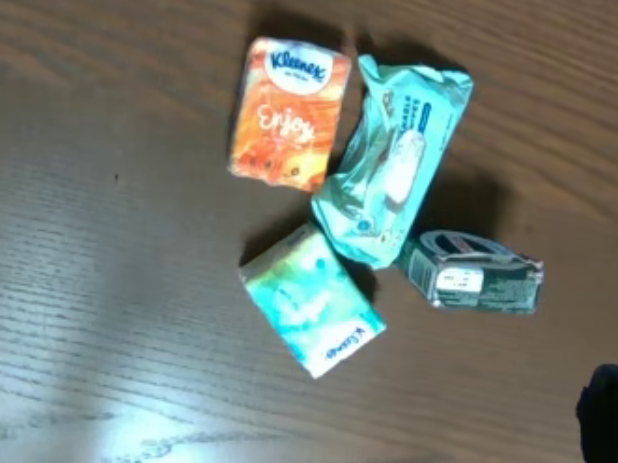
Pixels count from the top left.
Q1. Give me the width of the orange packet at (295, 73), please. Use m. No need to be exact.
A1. Approx. 0.05 m.

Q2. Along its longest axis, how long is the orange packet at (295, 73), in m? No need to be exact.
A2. Approx. 0.07 m.

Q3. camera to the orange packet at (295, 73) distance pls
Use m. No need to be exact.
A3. Approx. 0.31 m.

